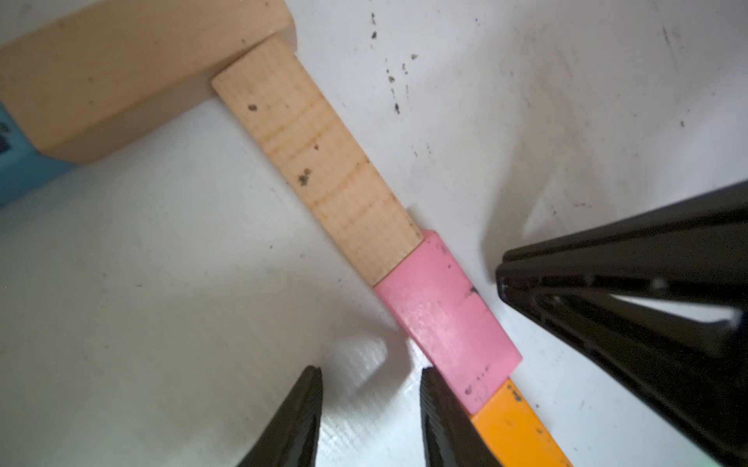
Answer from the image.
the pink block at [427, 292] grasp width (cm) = 2.7
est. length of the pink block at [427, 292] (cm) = 5.9
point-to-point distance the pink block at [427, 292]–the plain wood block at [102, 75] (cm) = 10.9
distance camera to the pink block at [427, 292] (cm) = 9.0
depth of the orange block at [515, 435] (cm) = 10.3
